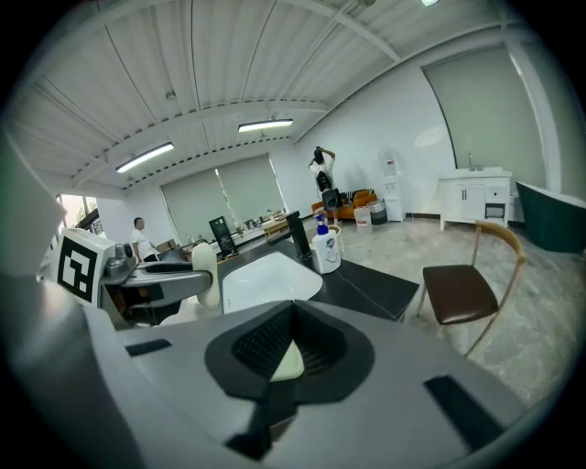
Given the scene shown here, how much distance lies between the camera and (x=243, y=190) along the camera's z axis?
3897 millimetres

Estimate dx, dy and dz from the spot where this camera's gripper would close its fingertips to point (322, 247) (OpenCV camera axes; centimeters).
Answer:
(8.3, -1.5, 25.2)

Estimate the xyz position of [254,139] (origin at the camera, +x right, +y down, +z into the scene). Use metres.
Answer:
(-1.149, -2.696, 3.423)

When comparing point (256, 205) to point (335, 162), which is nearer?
point (335, 162)

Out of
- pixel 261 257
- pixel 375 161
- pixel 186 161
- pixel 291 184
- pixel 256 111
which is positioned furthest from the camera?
pixel 291 184

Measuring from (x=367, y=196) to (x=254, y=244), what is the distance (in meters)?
2.977

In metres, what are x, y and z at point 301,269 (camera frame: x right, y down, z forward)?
(0.027, 0.128, 0.477)

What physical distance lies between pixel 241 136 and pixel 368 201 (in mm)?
3448

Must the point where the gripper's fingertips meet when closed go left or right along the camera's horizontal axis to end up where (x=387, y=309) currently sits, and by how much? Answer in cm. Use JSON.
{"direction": "right", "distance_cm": 18.1}

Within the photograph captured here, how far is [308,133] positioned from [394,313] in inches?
178.80

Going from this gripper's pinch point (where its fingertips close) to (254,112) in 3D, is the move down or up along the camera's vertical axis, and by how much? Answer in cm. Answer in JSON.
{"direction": "up", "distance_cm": 217.6}

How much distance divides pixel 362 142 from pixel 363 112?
62.1 cm

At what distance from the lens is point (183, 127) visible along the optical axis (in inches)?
59.04

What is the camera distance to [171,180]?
294.7cm

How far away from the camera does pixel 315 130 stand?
3.244m

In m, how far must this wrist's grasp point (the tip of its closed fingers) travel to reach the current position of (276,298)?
0.488

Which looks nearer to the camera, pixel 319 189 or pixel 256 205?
pixel 319 189

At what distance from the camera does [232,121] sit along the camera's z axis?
2.206 metres

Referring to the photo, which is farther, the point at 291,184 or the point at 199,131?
the point at 291,184

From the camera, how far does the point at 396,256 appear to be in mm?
1368

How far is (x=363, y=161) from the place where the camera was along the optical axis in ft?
8.384

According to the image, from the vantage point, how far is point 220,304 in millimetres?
375

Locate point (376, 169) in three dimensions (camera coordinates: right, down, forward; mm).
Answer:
(1663, -1300, 2380)

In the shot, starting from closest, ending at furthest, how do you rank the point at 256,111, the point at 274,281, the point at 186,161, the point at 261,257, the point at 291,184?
the point at 274,281, the point at 261,257, the point at 256,111, the point at 186,161, the point at 291,184

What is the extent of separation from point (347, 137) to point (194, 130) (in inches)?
125.63

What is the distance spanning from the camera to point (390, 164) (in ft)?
6.454

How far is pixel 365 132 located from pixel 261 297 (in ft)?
10.630
